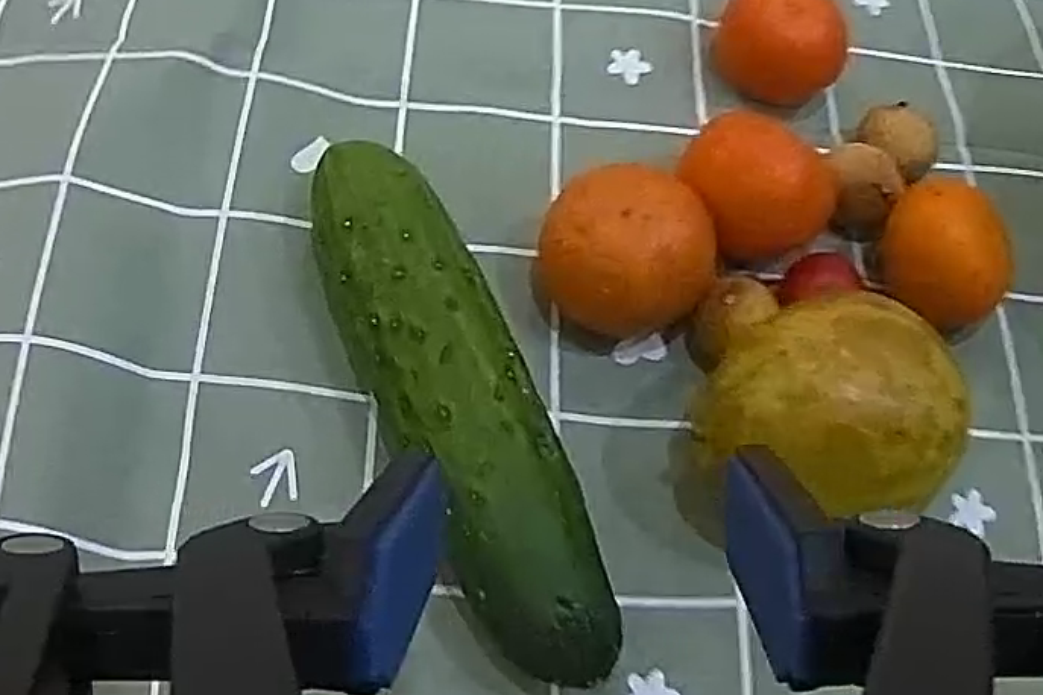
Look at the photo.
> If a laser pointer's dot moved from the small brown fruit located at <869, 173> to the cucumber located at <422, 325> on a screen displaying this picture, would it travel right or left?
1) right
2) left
2)
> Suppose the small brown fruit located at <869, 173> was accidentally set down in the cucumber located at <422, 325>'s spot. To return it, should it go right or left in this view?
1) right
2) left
1)
